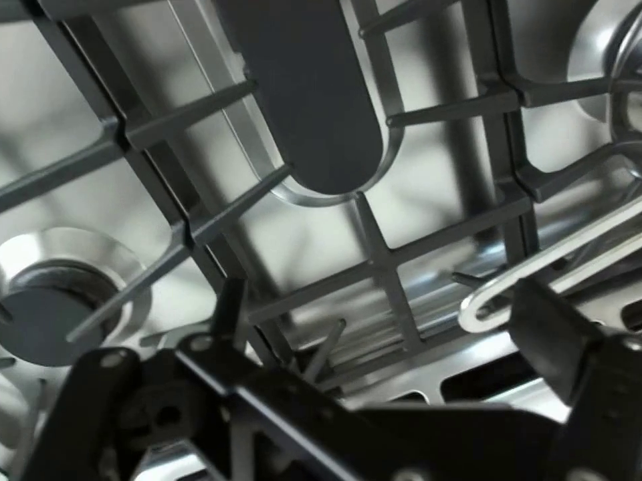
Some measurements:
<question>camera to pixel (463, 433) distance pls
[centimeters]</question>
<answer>9.2</answer>
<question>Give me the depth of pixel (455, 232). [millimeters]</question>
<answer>340</answer>
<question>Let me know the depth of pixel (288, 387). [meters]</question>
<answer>0.093</answer>
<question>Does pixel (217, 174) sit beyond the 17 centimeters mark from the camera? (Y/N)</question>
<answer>Y</answer>
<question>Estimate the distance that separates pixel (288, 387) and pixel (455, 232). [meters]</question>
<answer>0.268</answer>
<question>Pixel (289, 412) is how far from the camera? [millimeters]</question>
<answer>85</answer>
